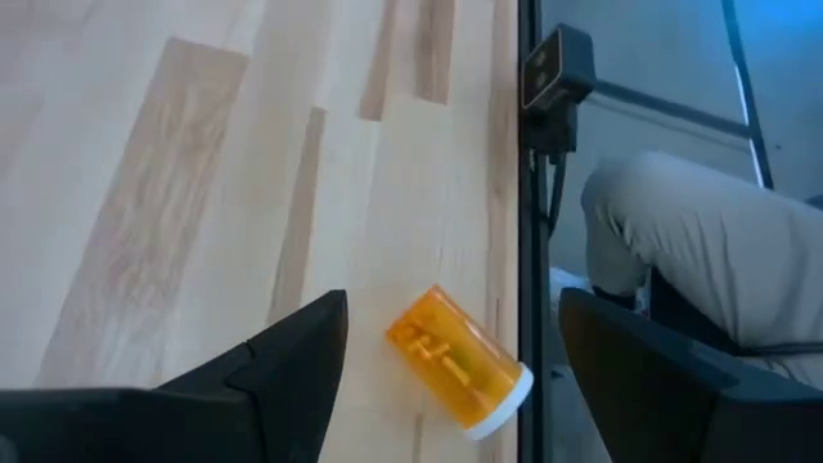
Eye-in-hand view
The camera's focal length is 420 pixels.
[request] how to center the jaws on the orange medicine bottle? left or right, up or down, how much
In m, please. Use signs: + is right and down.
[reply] (+0.015, +0.070)
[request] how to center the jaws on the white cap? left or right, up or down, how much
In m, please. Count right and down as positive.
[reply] (+0.024, +0.087)
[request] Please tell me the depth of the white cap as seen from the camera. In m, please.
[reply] 0.186
